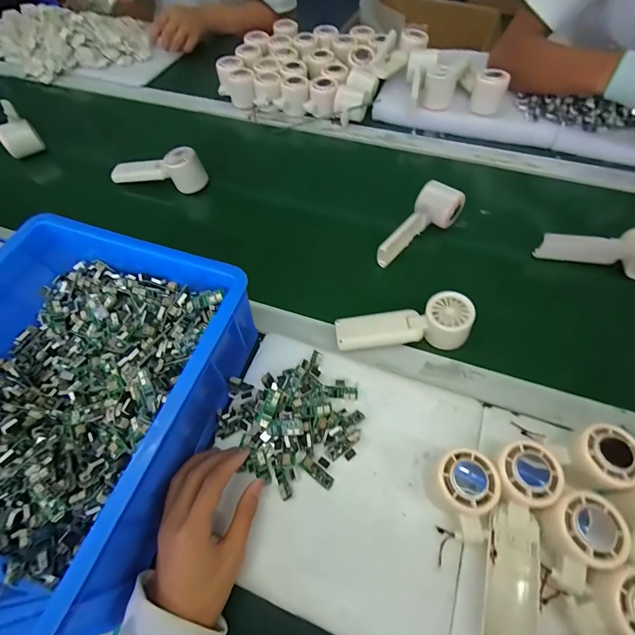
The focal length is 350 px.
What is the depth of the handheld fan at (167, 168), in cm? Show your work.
Opposite edges: (112, 181), (198, 157)
Physical size ~ 15.5 cm
Size in pixels = sqrt((198 - 112)**2 + (181 - 157)**2) = 89 px
Distance from the camera = focal length * physical size / size in pixels = 350 * 15.5 / 89 = 61.0 cm
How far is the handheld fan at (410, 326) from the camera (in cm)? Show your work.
Opposite edges: (335, 322), (474, 320)
Physical size ~ 17.3 cm
Size in pixels = sqrt((474 - 335)**2 + (322 - 320)**2) = 139 px
Distance from the camera = focal length * physical size / size in pixels = 350 * 17.3 / 139 = 43.6 cm
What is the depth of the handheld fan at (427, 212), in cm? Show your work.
Opposite edges: (446, 185), (384, 268)
Physical size ~ 15.4 cm
Size in pixels = sqrt((446 - 384)**2 + (268 - 185)**2) = 104 px
Distance from the camera = focal length * physical size / size in pixels = 350 * 15.4 / 104 = 51.8 cm
